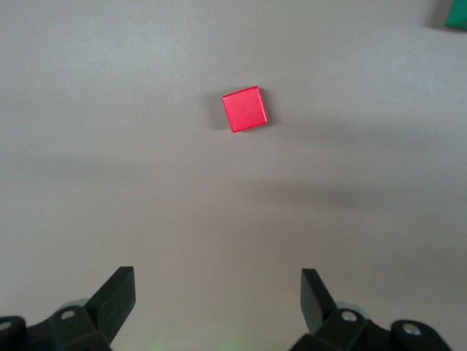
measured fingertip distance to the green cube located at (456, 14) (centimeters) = 44.7
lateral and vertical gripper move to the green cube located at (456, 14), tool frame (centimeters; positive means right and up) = 29.3, 25.4
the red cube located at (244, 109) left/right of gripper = right
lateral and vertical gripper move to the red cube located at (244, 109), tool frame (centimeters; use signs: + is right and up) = 2.2, 13.4
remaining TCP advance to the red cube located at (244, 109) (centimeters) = 22.0
